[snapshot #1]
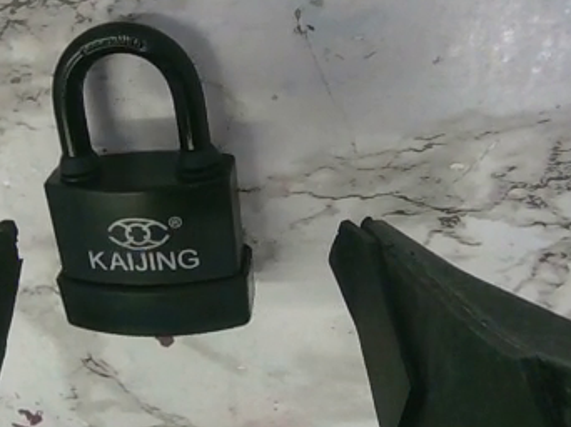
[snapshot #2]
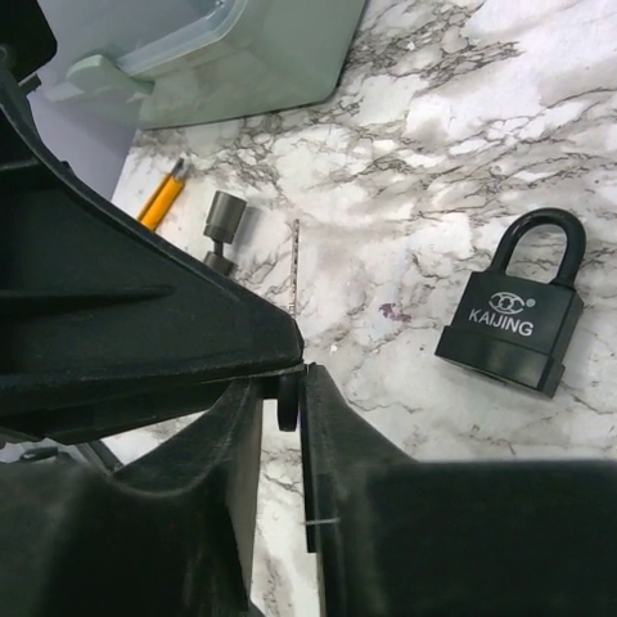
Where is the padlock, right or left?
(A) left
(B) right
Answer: B
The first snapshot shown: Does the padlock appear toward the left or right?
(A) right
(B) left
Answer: B
